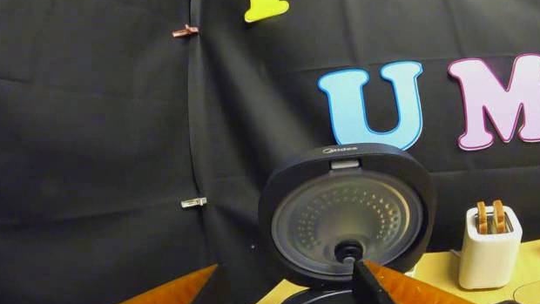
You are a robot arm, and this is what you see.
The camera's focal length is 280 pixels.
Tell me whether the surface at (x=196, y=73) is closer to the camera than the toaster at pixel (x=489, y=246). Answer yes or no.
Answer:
No
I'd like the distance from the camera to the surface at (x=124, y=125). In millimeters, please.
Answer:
780 mm
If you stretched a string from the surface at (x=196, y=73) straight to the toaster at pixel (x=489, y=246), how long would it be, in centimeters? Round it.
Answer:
112 cm
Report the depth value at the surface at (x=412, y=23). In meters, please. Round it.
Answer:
0.72 m
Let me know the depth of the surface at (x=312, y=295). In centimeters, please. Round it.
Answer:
37 cm
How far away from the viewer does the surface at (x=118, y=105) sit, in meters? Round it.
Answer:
0.77 m
